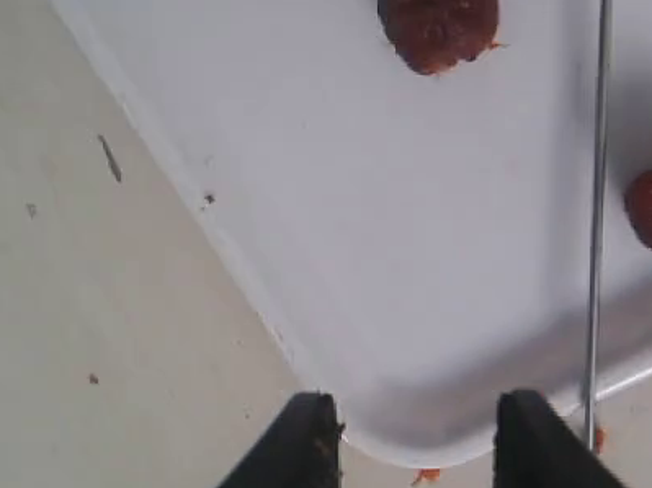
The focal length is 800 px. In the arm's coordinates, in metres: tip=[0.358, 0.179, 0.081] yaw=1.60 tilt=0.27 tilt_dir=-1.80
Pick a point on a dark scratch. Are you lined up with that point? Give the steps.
Dark scratch: at (113, 165)
Where the gripper would land: (504, 259)
Error right in the image ≈ -0.114 m
Error up in the image ≈ 0.014 m
Image right, in the arm's axes = (cos(yaw), sin(yaw)) = (cos(1.60), sin(1.60)) = (-0.029, 1.000)
Image up, in the arm's axes = (-sin(yaw), cos(yaw)) = (-1.000, -0.029)
Move = error right * image right + error up * image up = -0.114 * (-0.029, 1.000) + 0.014 * (-1.000, -0.029) = (-0.011, -0.114) m
New position = tip + move = (0.358, 0.179) + (-0.011, -0.114) = (0.347, 0.065) m
Distance to move = sqrt((-0.011)^2 + (-0.114)^2) = 0.115 m
Lined up (within 0.02 m)? 0.115 >= 0.02, so no
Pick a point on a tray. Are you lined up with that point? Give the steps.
Tray: at (397, 217)
Where the gripper would land: (504, 259)
Error right in the image ≈ -0.029 m
Error up in the image ≈ 0.008 m
Image right, in the arm's axes = (cos(yaw), sin(yaw)) = (cos(1.60), sin(1.60)) = (-0.029, 1.000)
Image up, in the arm's axes = (-sin(yaw), cos(yaw)) = (-1.000, -0.029)
Move = error right * image right + error up * image up = -0.029 * (-0.029, 1.000) + 0.008 * (-1.000, -0.029) = (-0.007, -0.029) m
New position = tip + move = (0.358, 0.179) + (-0.007, -0.029) = (0.351, 0.150) m
Distance to move = sqrt((-0.007)^2 + (-0.029)^2) = 0.030 m
Lined up (within 0.02 m)? 0.030 >= 0.02, so no
